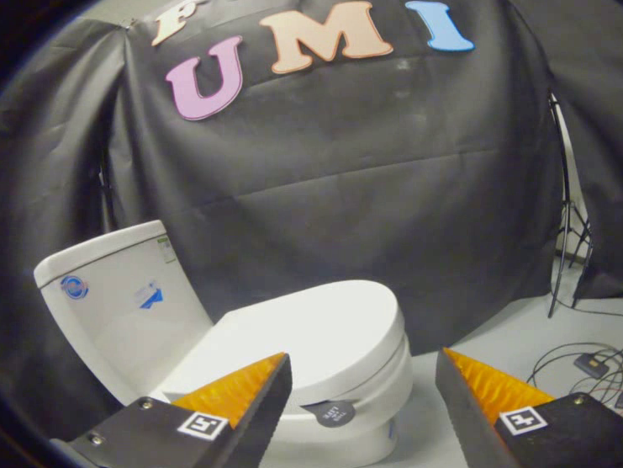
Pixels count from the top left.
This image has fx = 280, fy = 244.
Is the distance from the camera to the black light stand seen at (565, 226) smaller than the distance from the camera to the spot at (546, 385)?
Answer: no
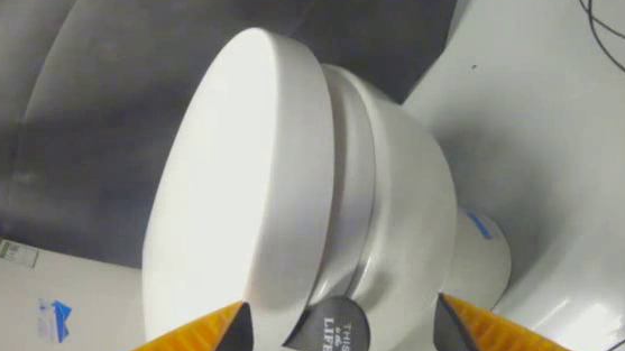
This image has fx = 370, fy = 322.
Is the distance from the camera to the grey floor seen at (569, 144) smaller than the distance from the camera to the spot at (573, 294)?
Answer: no
